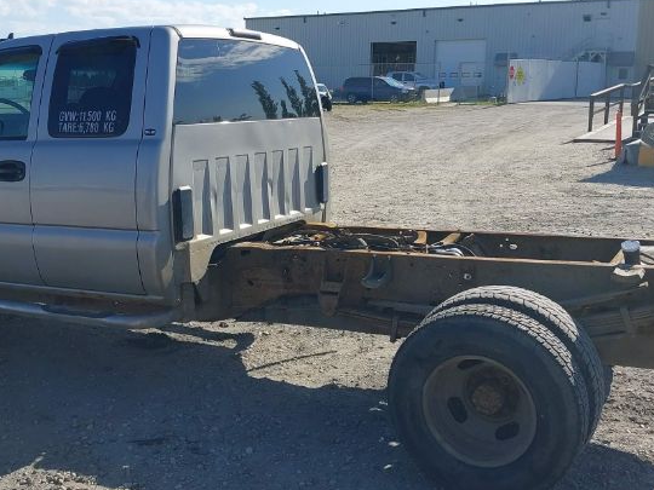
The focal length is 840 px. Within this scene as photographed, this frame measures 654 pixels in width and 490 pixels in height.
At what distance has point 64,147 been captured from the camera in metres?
4.93

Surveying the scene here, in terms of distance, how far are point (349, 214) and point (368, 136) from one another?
13.7 metres

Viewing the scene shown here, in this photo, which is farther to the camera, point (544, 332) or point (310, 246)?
point (310, 246)

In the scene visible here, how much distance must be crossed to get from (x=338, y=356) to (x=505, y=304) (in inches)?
85.9

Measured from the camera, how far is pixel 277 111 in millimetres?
5701

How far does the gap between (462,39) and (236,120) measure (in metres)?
51.9

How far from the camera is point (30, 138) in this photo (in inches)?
200

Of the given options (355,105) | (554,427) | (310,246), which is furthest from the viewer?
(355,105)

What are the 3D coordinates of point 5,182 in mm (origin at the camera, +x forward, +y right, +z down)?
(5138, -2009, -393)

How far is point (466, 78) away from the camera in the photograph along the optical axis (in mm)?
52697

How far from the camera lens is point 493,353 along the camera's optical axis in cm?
380

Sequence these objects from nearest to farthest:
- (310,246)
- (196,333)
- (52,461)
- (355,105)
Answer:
(52,461) < (310,246) < (196,333) < (355,105)

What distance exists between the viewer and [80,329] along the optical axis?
652 centimetres

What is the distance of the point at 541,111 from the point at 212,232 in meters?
30.6

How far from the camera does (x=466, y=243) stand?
217 inches

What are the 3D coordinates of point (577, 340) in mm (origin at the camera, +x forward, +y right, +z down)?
(3873, 1133, 432)

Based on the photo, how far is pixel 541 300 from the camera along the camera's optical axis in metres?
4.02

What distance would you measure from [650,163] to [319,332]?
11.5 m

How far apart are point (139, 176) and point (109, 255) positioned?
1.80 feet

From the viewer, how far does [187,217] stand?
4.74 meters

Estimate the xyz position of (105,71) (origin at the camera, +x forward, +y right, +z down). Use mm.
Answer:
(4921, -1321, -1036)

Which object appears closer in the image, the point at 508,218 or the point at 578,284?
the point at 578,284

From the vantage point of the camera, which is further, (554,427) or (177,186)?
(177,186)
